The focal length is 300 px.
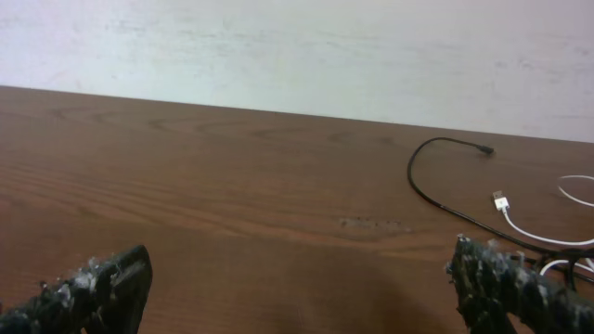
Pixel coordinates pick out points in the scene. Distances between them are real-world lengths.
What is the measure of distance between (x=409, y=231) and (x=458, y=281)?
0.27m

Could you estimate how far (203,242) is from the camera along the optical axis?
319 millimetres

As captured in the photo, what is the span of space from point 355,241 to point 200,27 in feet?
1.50

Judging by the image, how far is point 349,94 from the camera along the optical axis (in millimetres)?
578

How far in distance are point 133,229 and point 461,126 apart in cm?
59.0

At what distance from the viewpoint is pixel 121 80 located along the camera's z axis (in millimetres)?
609

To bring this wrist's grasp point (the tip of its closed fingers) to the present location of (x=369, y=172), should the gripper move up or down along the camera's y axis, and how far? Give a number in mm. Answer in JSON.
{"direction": "up", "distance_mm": 25}

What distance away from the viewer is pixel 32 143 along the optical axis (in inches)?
18.47

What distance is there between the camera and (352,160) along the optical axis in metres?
0.48

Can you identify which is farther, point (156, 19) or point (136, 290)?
point (156, 19)

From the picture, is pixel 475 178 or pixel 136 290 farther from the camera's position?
pixel 475 178

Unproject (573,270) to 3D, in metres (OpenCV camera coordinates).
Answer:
(0.287, 0.108, 0.307)

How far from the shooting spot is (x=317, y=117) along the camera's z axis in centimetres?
60.8

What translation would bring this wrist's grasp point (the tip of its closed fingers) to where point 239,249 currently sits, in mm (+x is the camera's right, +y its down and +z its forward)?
(-57, 52, 220)

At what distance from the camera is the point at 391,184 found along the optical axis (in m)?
0.43

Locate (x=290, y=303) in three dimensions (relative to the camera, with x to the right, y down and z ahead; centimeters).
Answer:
(-0.3, 12.2, 26.5)

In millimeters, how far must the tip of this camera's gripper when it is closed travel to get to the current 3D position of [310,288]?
202

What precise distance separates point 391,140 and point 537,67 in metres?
0.28

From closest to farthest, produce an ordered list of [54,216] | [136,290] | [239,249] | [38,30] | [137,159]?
[136,290] → [239,249] → [54,216] → [137,159] → [38,30]

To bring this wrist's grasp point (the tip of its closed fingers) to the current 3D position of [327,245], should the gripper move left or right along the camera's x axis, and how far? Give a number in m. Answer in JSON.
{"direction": "right", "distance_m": 0.036}

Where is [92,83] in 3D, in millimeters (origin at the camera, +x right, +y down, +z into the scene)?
(-420, -170, 621)

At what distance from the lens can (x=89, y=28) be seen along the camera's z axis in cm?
56.2

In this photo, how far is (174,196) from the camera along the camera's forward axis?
0.38 metres

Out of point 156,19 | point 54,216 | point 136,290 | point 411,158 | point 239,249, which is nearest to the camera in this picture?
point 136,290

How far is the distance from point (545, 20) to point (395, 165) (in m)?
0.34

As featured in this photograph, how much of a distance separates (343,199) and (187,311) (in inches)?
8.77

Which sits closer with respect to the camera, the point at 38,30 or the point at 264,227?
the point at 264,227
